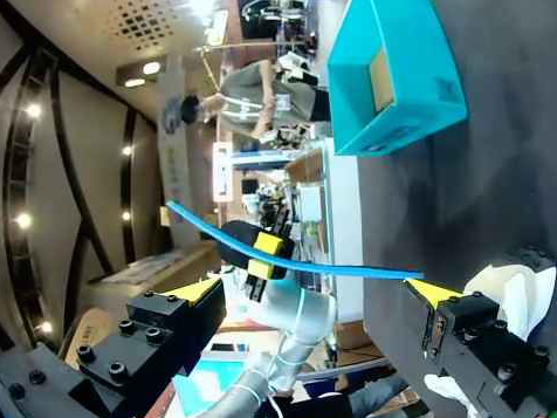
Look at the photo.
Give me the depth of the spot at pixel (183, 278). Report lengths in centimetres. The spot at pixel (183, 278) sits about 602 cm away.
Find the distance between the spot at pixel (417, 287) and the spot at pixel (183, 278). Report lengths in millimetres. Approximately 6728 mm.
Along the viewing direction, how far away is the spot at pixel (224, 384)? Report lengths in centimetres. 126 cm, roughly.
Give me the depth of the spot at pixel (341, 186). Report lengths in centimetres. Roughly 135 cm from the viewpoint.
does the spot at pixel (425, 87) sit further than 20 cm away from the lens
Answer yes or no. Yes.
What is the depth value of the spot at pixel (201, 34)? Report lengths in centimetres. I'd say 489 cm.
